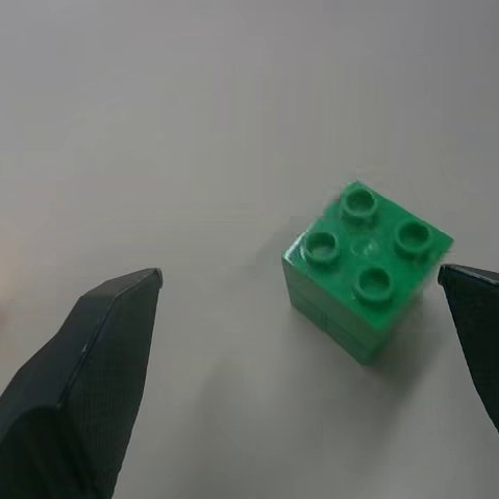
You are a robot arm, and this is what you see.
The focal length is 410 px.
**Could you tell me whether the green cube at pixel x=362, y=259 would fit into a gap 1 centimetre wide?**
No.

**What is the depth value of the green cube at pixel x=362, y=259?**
About 104 millimetres.

